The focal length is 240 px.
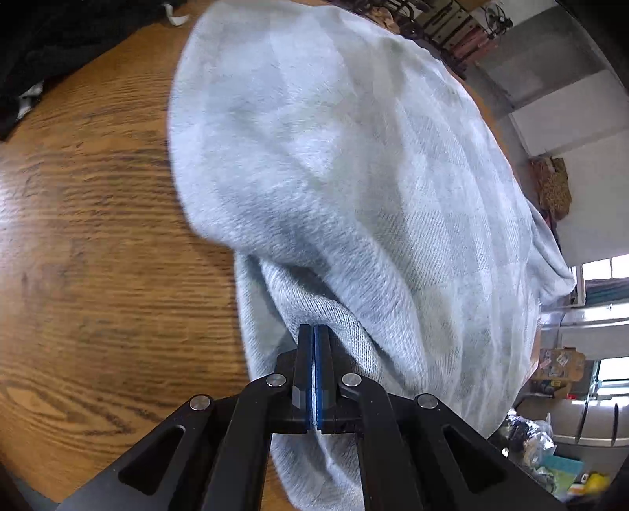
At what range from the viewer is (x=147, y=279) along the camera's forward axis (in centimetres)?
11.8

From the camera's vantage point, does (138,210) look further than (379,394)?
Yes

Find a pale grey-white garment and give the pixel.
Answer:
(354, 189)

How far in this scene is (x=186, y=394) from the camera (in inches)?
4.47

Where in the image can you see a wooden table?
(98,236)

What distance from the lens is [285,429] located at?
6.6 centimetres

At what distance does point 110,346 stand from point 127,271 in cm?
4.8

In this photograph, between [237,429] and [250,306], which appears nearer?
[237,429]

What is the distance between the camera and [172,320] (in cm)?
12.0

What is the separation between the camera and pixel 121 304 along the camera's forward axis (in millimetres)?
109

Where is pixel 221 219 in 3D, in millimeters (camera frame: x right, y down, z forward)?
(-47, -25, 118)

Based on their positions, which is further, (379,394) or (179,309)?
(179,309)

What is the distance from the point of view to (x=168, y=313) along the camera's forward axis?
0.393 feet

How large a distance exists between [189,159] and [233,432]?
0.14 m

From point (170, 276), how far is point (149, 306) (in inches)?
0.87

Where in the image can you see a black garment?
(51, 47)

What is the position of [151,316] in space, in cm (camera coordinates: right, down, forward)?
(-9.2, 2.9, 11.5)

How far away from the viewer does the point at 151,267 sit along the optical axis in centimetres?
12.0

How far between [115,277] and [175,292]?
0.04 metres

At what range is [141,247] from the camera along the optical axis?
4.71 inches
